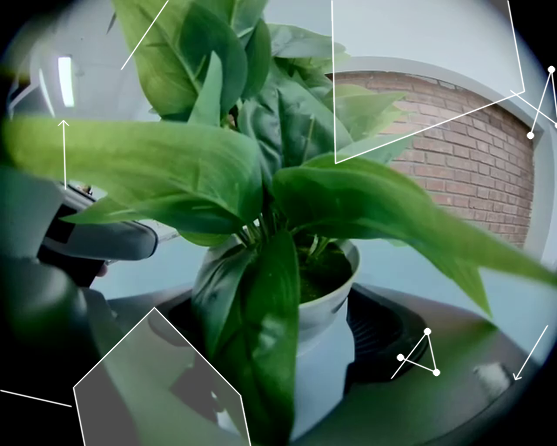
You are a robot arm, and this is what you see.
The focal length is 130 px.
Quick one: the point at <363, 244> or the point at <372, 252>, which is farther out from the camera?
point at <363, 244>
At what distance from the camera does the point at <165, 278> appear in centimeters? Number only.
19.3
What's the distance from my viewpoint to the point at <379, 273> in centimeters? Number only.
17.5
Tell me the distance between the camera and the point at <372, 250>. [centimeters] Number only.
24.0
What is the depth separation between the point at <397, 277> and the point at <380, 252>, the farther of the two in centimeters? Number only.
7.5
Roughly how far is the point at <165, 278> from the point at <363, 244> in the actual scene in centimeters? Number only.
42.2
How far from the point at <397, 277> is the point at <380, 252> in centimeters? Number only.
8.2
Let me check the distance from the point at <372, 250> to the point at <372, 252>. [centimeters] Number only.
0.8
